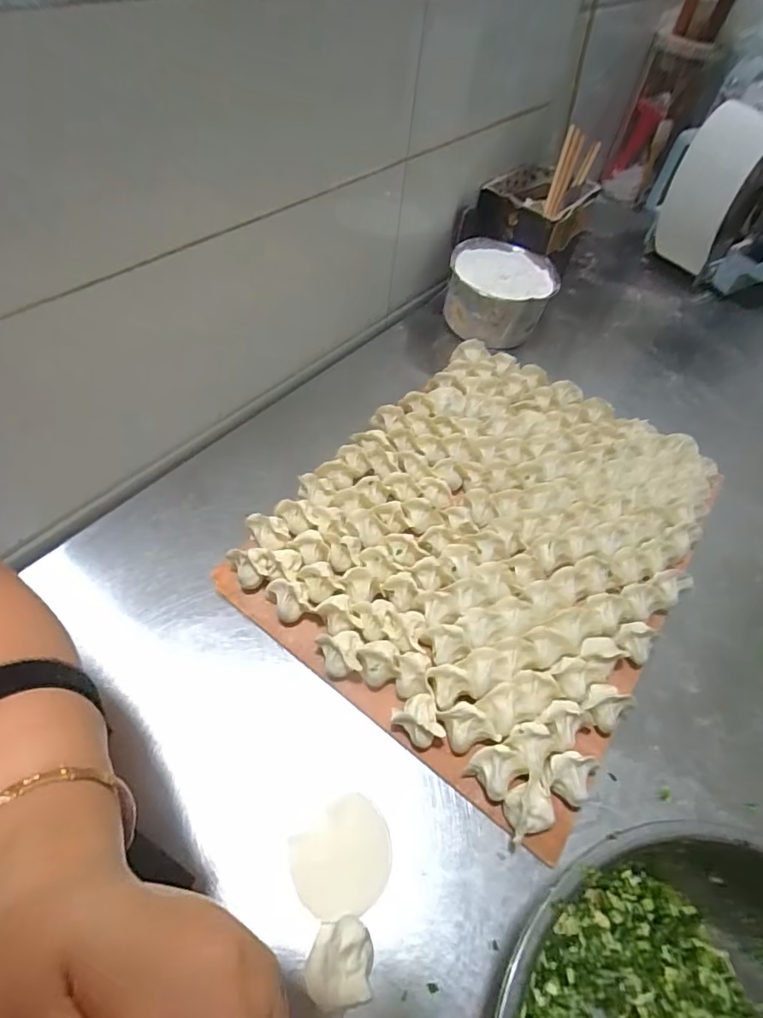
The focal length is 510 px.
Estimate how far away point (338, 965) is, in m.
0.30
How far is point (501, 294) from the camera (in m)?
0.68
